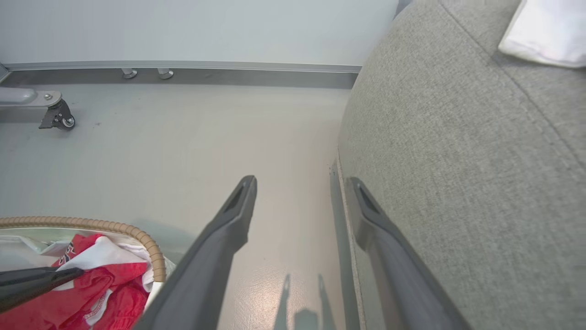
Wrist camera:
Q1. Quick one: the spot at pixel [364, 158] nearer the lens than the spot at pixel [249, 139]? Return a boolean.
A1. true

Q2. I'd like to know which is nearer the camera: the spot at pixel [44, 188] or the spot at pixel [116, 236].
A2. the spot at pixel [116, 236]

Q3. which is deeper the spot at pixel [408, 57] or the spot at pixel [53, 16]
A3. the spot at pixel [53, 16]

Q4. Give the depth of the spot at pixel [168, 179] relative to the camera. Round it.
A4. 43 cm

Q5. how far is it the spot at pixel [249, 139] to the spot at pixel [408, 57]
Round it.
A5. 37 cm

